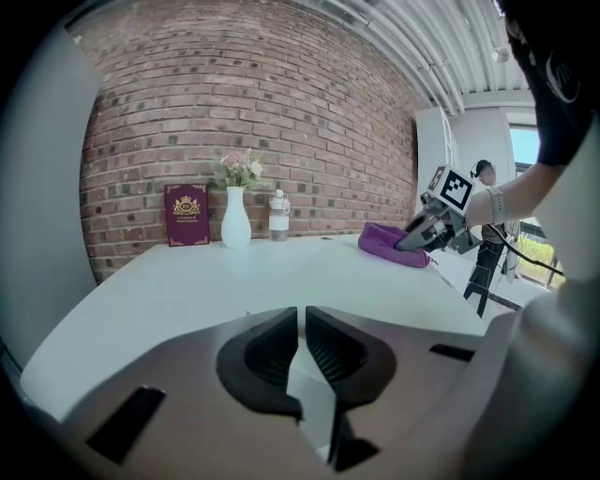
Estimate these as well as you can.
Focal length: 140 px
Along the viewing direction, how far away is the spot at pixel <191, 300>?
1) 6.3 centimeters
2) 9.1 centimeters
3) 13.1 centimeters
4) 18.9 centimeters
4
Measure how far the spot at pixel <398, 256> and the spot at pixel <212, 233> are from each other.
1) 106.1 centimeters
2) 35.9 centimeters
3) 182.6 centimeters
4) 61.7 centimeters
4
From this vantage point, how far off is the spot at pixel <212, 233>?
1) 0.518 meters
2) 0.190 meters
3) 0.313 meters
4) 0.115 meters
1
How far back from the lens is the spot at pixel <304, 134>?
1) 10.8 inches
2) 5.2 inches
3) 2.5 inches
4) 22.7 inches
4
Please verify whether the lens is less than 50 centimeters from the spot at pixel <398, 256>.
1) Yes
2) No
1
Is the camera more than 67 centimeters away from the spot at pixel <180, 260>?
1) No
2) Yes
1
